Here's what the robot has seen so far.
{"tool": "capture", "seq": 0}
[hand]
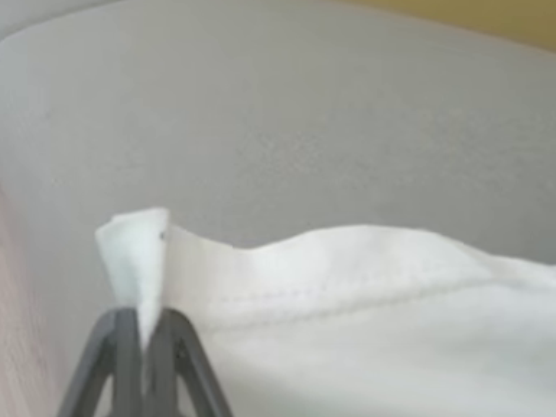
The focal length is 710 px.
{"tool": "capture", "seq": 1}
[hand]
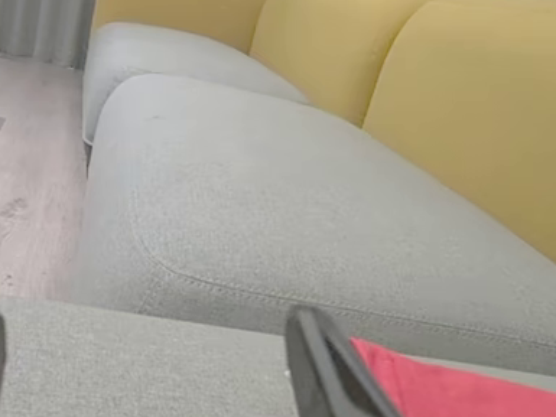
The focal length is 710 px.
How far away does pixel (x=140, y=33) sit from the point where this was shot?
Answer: 231.4 centimeters
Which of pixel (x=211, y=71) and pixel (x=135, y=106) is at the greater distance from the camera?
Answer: pixel (x=211, y=71)
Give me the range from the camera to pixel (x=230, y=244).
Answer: 64.3 centimeters
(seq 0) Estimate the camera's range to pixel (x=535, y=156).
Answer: 56.0 centimeters
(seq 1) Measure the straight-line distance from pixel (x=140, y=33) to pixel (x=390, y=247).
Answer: 178.9 centimeters
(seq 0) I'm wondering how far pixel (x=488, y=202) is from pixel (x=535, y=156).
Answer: 7.3 centimeters
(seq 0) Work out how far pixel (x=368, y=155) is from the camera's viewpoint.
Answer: 58.1 centimeters
